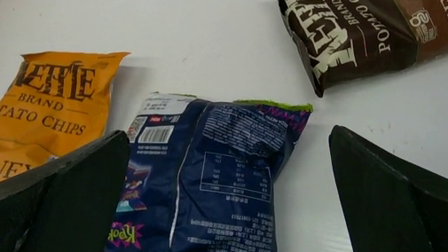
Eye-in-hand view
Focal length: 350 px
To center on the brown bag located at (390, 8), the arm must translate right.
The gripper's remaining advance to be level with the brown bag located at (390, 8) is 21.7 centimetres.
